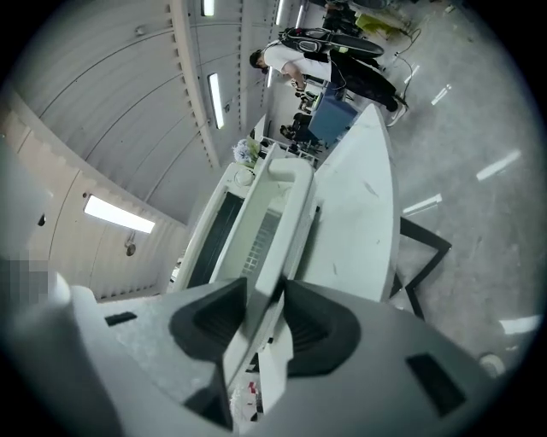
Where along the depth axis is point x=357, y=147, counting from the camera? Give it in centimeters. 22.6 cm
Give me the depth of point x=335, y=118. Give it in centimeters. 105.1 cm
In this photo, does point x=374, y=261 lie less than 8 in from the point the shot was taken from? Yes
